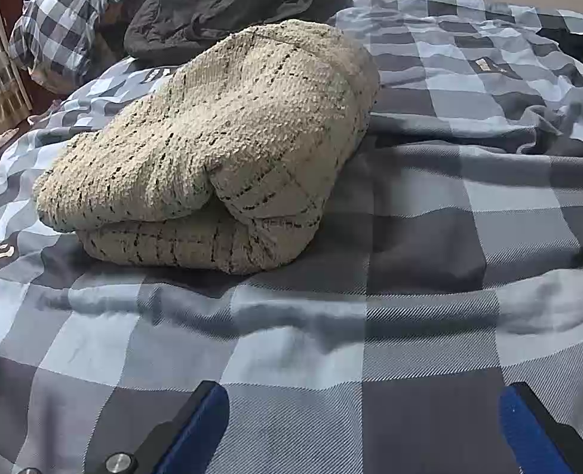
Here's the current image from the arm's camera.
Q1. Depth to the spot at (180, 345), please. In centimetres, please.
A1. 17.1 cm.

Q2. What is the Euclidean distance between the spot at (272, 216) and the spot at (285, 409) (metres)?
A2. 0.088 m.

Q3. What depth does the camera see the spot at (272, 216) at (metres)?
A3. 0.175 m.

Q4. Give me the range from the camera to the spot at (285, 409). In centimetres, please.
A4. 13.5 cm.

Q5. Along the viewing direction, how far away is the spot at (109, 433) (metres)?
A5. 0.143 m.

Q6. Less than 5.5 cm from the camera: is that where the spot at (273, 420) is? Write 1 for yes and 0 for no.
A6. 0

